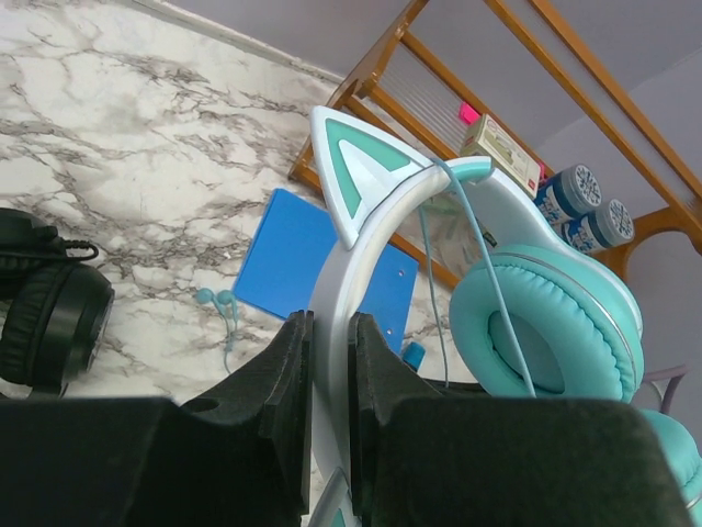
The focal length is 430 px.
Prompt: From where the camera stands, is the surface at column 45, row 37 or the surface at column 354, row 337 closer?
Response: surface at column 354, row 337

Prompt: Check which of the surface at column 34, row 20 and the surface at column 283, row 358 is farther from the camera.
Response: surface at column 34, row 20

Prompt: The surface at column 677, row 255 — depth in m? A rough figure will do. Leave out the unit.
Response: 0.71

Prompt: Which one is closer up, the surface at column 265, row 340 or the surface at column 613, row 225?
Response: surface at column 265, row 340

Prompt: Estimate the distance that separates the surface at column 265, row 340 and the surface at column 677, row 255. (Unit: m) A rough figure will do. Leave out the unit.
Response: 0.68

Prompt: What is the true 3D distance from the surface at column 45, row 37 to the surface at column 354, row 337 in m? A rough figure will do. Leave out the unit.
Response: 0.53

